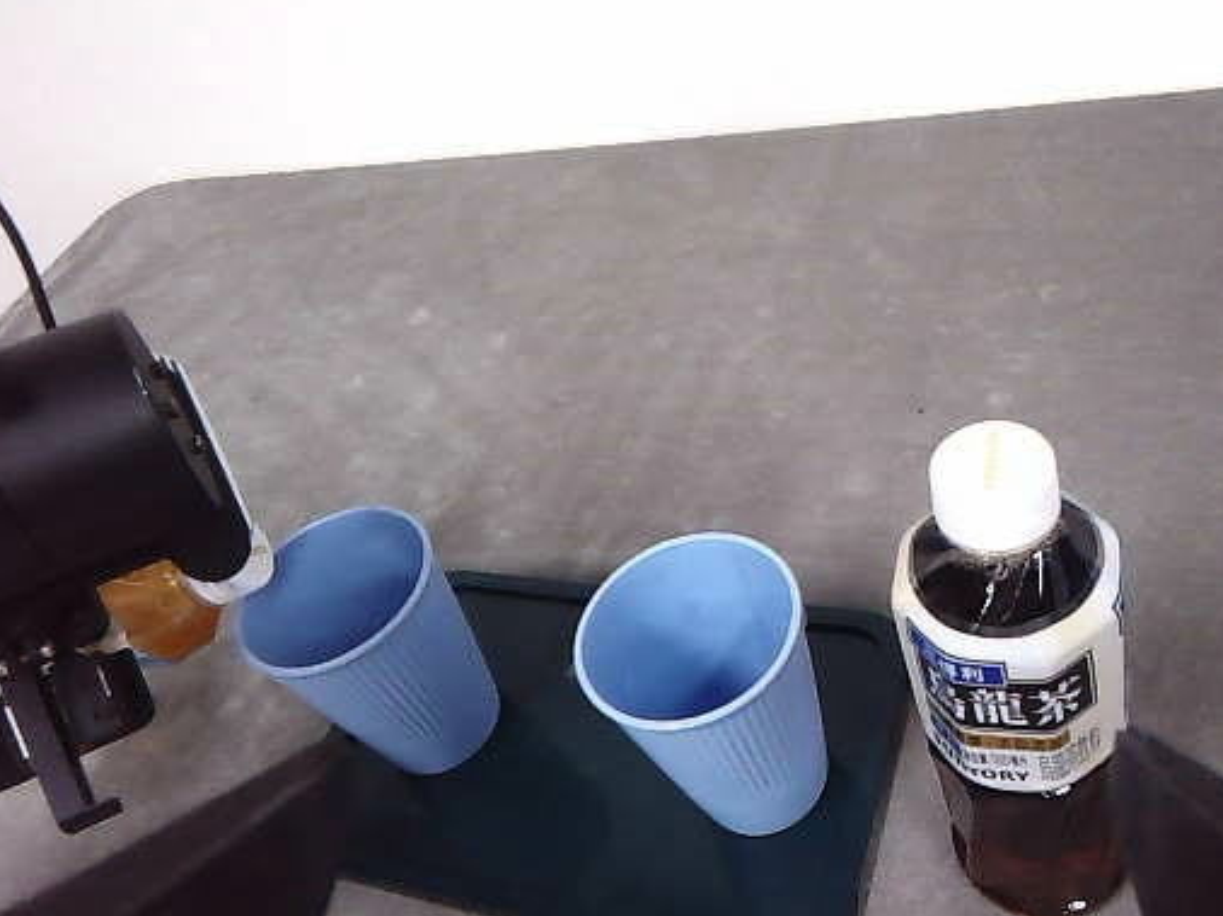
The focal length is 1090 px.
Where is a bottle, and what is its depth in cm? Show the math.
Pixel: (1006, 595)
Opposite edges: (909, 669), (1122, 669)
Apparent size = 1122 − 909 = 213 px
Physical size ≈ 5.6 cm
Distance from the camera = focal length × physical size / apparent size = 1090 × 5.6 / 213 = 28.7 cm
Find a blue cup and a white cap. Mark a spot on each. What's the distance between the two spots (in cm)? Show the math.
Blue cup: pixel (409, 709), depth ≈ 44.5 cm
White cap: pixel (994, 467), depth ≈ 26.4 cm
Difference across the image ≈ 21.6 cm
Depth difference = 44.5 − 26.4 = 18.1 cm
Total distance = √(difference across the image² + depth difference²) = √(21.6² + 18.1²) = 28.2 cm
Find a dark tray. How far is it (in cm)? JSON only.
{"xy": [554, 830], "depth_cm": 45.4}
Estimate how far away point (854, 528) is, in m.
0.527
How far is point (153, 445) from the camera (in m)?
0.338
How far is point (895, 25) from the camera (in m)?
0.710
